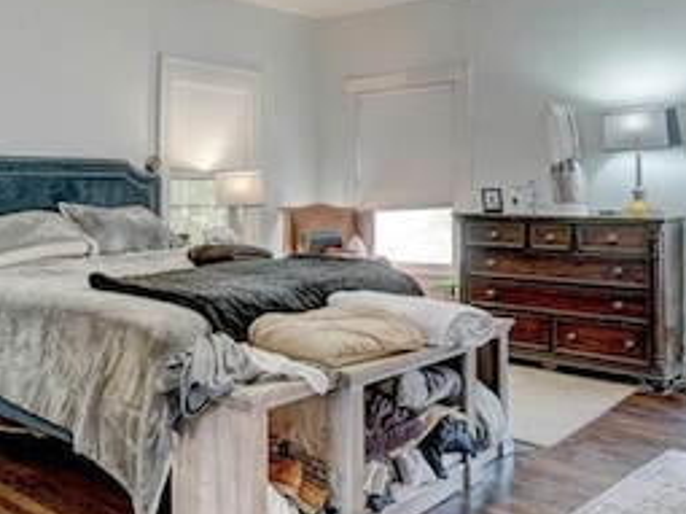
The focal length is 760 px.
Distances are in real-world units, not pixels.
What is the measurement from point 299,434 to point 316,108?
4.59 m

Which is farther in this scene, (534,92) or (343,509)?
(534,92)

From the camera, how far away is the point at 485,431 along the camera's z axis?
363cm

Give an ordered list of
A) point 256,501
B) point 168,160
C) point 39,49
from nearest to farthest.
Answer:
point 256,501 < point 39,49 < point 168,160

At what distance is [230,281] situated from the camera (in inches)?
126

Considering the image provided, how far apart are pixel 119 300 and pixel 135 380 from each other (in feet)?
1.40

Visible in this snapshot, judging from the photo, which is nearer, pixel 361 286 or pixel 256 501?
pixel 256 501

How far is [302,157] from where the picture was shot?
6.81m

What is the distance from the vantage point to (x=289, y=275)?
348cm

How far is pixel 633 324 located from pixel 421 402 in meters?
2.55

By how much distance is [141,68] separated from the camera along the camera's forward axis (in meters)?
5.14

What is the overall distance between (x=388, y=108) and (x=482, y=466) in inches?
146

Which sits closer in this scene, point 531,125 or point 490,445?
point 490,445

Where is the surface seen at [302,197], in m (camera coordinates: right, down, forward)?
(-0.41, -0.54, 6.84)

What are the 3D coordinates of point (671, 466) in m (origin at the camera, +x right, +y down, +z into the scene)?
(1.36, 0.89, 3.82)

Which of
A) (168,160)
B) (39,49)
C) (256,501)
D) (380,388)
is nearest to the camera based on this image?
(256,501)

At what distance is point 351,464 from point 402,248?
4.14 meters

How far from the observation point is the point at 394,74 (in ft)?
21.5

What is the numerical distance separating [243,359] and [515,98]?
4.19 m

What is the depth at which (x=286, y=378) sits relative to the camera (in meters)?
2.48

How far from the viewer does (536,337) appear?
552cm

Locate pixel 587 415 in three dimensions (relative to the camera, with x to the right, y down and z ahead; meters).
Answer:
(1.23, 0.83, 4.56)

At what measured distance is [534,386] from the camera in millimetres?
5132
